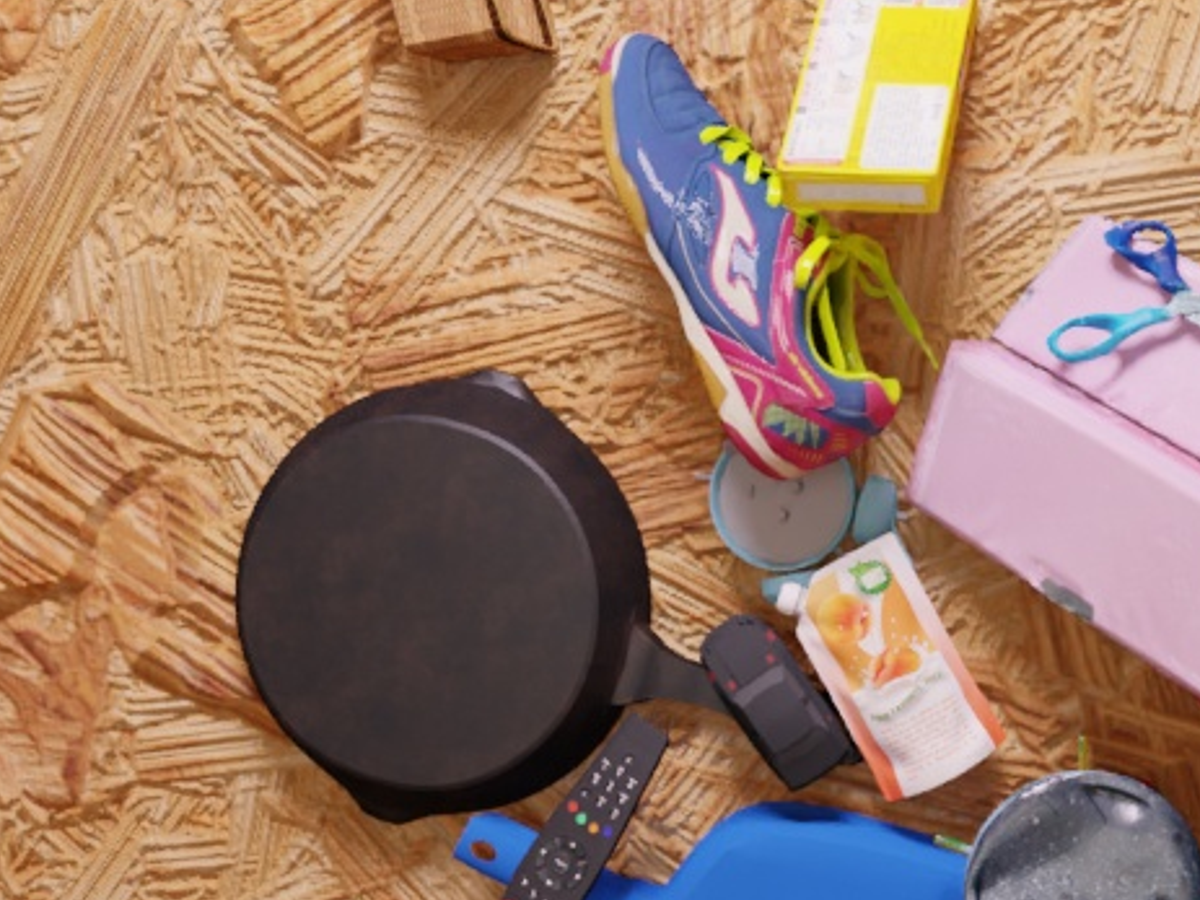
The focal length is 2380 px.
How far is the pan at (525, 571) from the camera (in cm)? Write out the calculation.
Endpoints: (240, 646), (791, 646)
Actual size ≈ 28.4 cm
Size in pixels = 791 − 240 = 551 px
Distance = focal length × actual size ÷ size in pixels = 2380 × 28.4 ÷ 551 = 122.7 cm
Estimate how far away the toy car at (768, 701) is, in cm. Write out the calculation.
Endpoints: (722, 621), (825, 774)
Actual size ≈ 9.2 cm
Size in pixels = √((825 − 722)² + (774 − 621)²) = 184 px
Distance = focal length × actual size ÷ size in pixels = 2380 × 9.2 ÷ 184 = 119.0 cm
